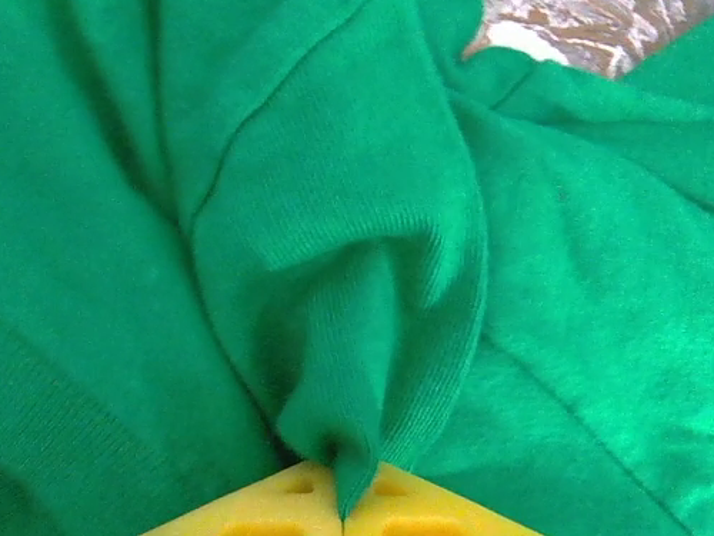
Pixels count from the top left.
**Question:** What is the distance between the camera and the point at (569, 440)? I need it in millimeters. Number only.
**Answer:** 101

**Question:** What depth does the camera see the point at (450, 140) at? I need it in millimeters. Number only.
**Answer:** 101

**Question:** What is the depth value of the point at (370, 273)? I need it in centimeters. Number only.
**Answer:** 9.1

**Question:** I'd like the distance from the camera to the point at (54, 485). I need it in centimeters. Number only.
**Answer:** 8.6

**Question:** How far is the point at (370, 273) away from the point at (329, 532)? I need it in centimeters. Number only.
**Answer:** 4.0

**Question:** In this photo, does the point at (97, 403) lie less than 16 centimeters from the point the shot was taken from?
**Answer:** yes

